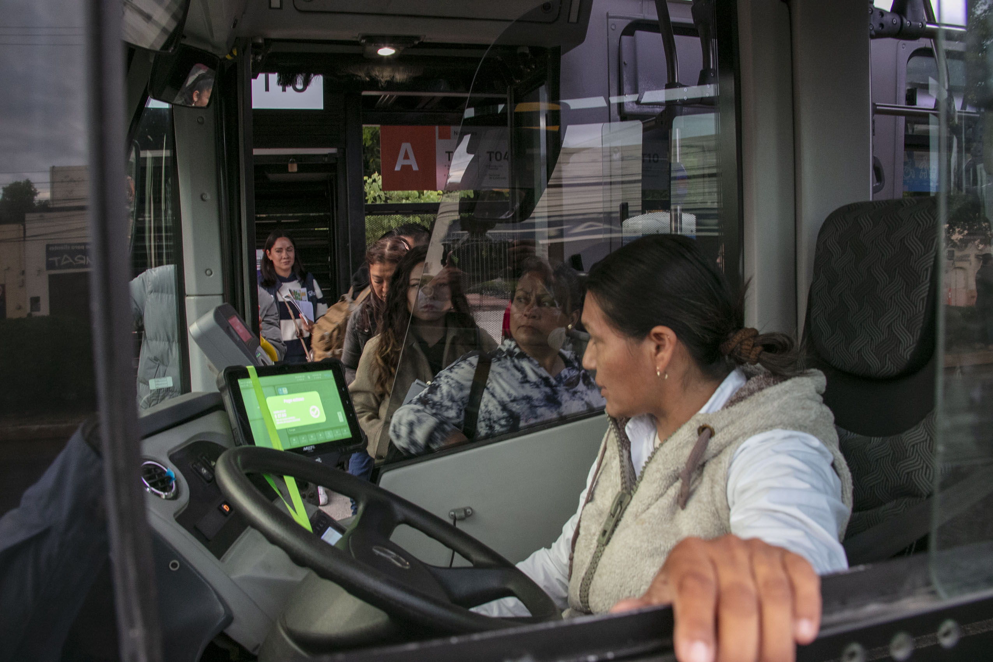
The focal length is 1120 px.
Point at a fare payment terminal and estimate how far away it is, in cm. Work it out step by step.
Location: (294, 407)
Edges: (221, 392), (358, 421)
Apparent size = sqrt((358 - 221)^2 + (421 - 392)^2) = 140 px
True size ≈ 23.6 cm
Depth = focal length * true size / apparent size = 1120 * 23.6 / 140 = 188.8 cm
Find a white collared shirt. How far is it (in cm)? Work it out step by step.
Location: (756, 501)
Edges: (476, 608), (836, 474)
Apparent size = sqrt((836 - 476)^2 + (608 - 474)^2) = 384 px
True size ≈ 46.7 cm
Depth = focal length * true size / apparent size = 1120 * 46.7 / 384 = 136.2 cm
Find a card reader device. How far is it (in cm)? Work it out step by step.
Location: (228, 339)
Edges: (197, 319), (271, 364)
Apparent size = sqrt((271 - 197)^2 + (364 - 319)^2) = 87 px
True size ≈ 16.4 cm
Depth = focal length * true size / apparent size = 1120 * 16.4 / 87 = 211.1 cm
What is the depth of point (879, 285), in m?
1.66
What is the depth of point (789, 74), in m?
2.00
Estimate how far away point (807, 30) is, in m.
1.96
